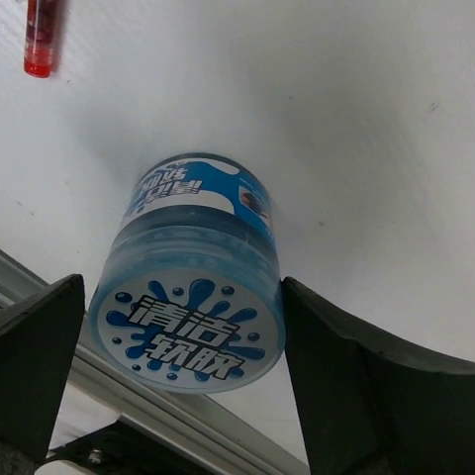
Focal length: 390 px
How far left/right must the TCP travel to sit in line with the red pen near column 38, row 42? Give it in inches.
That's 1.9 in to the left.

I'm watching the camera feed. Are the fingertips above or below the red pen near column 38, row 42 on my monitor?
The fingertips appear below the red pen near column 38, row 42 in the image.

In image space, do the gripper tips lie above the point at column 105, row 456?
Yes.

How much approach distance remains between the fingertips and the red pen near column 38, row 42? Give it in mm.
Roughly 56 mm ahead of the tips.

